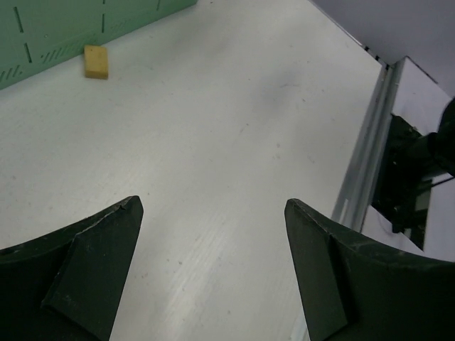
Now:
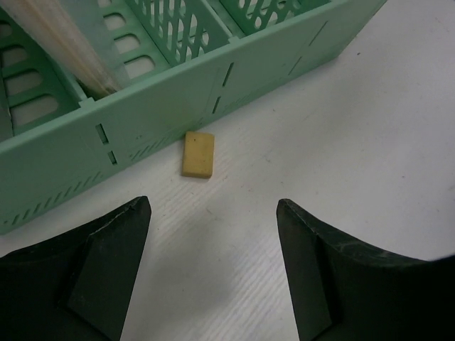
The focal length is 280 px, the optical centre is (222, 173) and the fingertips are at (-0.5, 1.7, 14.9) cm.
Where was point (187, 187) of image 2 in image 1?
[91, 85]
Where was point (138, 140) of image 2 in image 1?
[45, 39]
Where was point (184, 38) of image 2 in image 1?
out of view
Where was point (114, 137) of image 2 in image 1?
[27, 27]
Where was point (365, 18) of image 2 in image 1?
out of view
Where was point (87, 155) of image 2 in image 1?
[8, 39]
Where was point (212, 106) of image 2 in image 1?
[100, 23]
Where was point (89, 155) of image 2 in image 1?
[9, 40]
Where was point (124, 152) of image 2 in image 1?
[36, 49]
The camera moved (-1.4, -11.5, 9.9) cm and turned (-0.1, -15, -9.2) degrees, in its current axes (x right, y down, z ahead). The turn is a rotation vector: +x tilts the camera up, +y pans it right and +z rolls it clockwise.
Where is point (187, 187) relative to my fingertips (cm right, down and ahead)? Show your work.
Match in image 1: (91, 85)
Lens distortion: small
Without the rotation = (91, 85) rotated by (0.1, 15, 9.2) degrees = (186, 78)
Shift in y = 78 - 187 = -109 px
Pixels from centre = 78 - 173 = -95 px
Depth = (focal length × move down - pixels from centre × move ahead) / shift = (280 × (-11.5) - (-95) × 9.9) / (-109) = (-3220 - (-940.5)) / (-109) = -2279.5 / (-109) = 20.9 cm
Right of the camera = (x - centre x) × depth / focal length = (187 - 222) × 20.9 / 280 = -2.6 cm
Down from the camera = (y - centre y) × depth / focal length = (187 - 173) × 20.9 / 280 = 1.0 cm
From the fingertips = (right, down, depth) - fingertips = (-2.6, 1.0, 20.9) - (-0.5, 1.7, 14.9) = (-2.1, -0.7, 6.0) cm
Is that point where the fingertips would close? no
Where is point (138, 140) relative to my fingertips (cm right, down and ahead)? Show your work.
Match in image 1: (45, 39)
Lens distortion: small
Without the rotation = (45, 39) rotated by (0.1, 15, 9.2) degrees = (155, 34)
Shift in y = 34 - 140 = -106 px
Pixels from centre = 34 - 173 = -139 px
Depth = (focal length × move down - pixels from centre × move ahead) / shift = (280 × (-11.5) - (-139) × 9.9) / (-106) = (-3220 - (-1376.1)) / (-106) = -1843.9 / (-106) = 17.4 cm
Right of the camera = (x - centre x) × depth / focal length = (138 - 222) × 17.4 / 280 = -5.2 cm
Down from the camera = (y - centre y) × depth / focal length = (140 - 173) × 17.4 / 280 = -2.1 cm
From the fingertips = (right, down, depth) - fingertips = (-5.2, -2.1, 17.4) - (-0.5, 1.7, 14.9) = (-4.7, -3.8, 2.5) cm
Is that point where the fingertips would close? no
